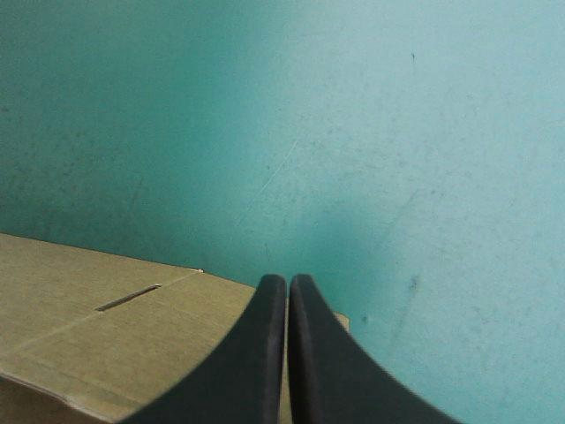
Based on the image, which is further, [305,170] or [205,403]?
[305,170]

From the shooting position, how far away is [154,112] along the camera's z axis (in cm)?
30.4

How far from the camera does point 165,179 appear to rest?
30.1 cm

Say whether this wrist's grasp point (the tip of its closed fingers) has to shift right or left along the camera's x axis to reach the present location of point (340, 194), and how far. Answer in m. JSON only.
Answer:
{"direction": "right", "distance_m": 0.037}

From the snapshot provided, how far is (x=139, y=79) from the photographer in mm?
307

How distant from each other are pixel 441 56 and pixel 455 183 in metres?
0.08

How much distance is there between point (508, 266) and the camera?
10.64 inches

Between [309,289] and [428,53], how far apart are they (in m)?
0.23

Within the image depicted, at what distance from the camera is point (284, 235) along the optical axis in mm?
288

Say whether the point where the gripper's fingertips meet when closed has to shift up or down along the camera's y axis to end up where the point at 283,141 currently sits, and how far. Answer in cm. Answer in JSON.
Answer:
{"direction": "up", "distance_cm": 6.5}

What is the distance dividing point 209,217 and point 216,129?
0.198ft

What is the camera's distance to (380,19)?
28.8 centimetres

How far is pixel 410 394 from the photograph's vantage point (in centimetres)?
6.8

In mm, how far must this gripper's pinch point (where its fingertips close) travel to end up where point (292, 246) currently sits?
165

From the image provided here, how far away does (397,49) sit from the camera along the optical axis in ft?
0.94

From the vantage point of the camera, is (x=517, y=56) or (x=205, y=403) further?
(x=517, y=56)

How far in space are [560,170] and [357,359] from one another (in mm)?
251

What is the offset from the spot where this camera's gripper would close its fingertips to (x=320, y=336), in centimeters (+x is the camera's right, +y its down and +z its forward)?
(0.6, -0.4, -3.6)

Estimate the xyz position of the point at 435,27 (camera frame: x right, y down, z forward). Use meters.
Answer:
(0.099, -0.106, 0.284)

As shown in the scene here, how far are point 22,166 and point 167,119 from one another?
4.37 inches

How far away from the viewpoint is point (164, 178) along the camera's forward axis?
0.30 meters

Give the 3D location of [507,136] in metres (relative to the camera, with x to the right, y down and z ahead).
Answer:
(0.141, -0.034, 0.274)

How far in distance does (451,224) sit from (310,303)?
20.2cm

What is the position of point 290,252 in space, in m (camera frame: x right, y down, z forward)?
(0.006, 0.040, 0.287)

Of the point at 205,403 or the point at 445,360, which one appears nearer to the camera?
the point at 205,403
